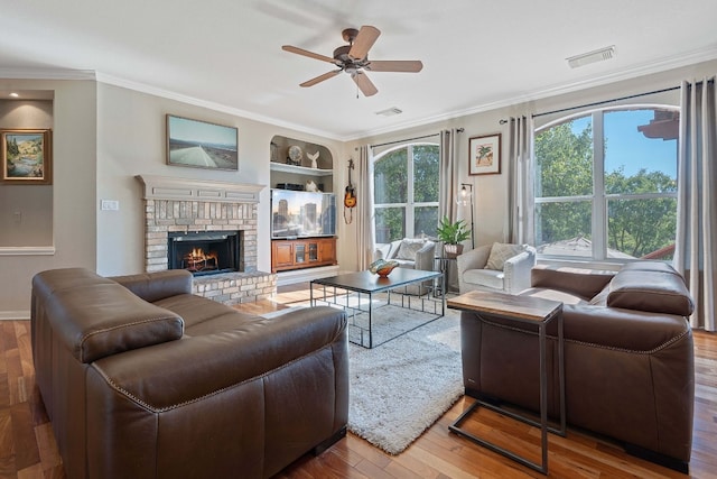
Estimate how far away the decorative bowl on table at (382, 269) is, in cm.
367.8
